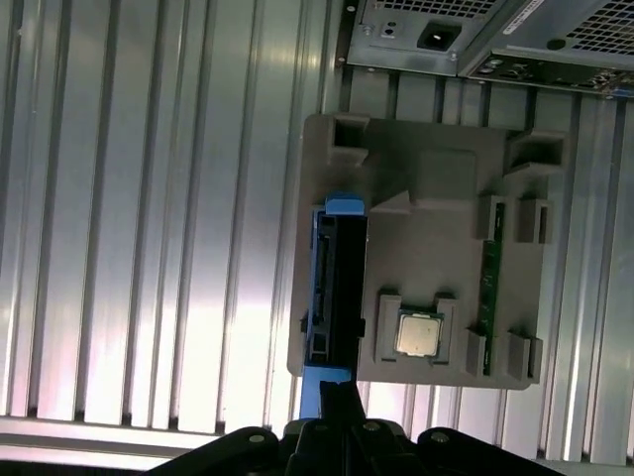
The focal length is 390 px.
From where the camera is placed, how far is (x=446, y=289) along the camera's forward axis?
12.81 inches

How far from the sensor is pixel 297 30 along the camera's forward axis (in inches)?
12.88

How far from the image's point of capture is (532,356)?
0.308 metres

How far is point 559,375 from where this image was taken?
0.338 m

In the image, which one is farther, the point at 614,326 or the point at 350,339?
the point at 614,326

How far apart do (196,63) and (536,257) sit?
1.075ft

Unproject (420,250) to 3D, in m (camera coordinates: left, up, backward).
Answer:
(-0.085, -0.006, -0.325)

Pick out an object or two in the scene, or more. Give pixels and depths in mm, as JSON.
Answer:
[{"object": "table", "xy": [149, 249], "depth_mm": 327}, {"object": "dark narrow slab", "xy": [334, 294], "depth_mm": 175}, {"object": "small square silver chip", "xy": [419, 331], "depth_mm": 312}, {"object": "thin green strip", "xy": [486, 289], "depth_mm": 312}, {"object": "holder", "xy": [435, 249], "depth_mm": 325}]

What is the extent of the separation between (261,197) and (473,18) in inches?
7.93

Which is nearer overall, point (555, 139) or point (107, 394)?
point (555, 139)

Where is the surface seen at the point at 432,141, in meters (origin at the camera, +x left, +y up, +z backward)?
(-0.096, 0.084, -0.325)

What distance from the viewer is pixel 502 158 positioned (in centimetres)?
32.5

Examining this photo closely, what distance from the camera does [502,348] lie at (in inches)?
12.80

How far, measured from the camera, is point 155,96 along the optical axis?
32.5 cm

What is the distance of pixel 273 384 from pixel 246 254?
11.3 centimetres

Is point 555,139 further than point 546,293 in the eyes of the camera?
No

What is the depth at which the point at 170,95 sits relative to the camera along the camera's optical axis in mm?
325

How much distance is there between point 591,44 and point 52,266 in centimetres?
43.5
